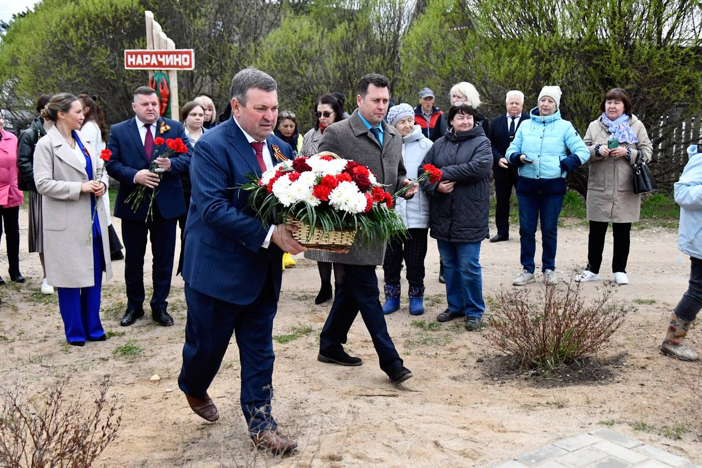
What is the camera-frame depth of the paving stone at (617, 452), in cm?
370.9
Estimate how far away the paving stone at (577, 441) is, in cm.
385.2
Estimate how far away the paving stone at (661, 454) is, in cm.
367.4
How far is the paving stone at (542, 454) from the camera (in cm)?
369.1
